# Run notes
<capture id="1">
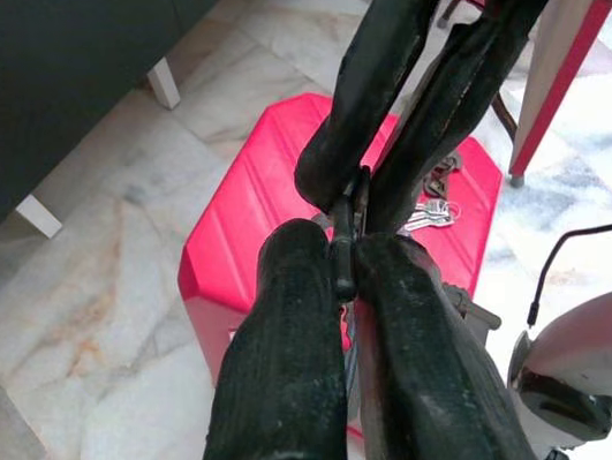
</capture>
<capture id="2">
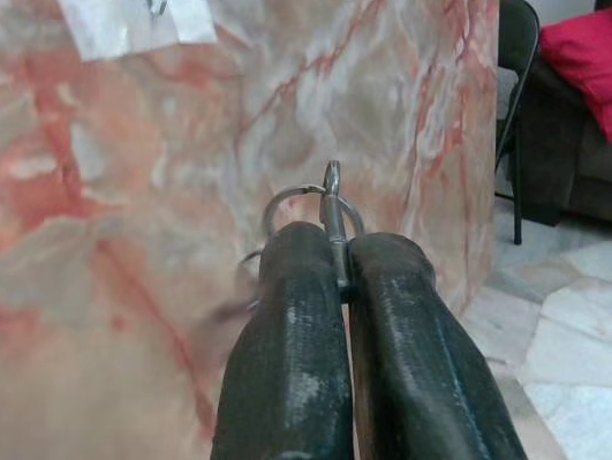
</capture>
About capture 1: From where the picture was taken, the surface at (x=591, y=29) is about 47.7 centimetres away.
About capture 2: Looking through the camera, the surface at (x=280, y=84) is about 38.9 centimetres away.
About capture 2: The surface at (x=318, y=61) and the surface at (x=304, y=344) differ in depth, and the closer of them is the surface at (x=304, y=344).
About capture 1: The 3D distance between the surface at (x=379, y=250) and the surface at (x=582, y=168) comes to 105.3 centimetres.
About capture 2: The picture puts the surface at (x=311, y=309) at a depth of 6.7 centimetres.
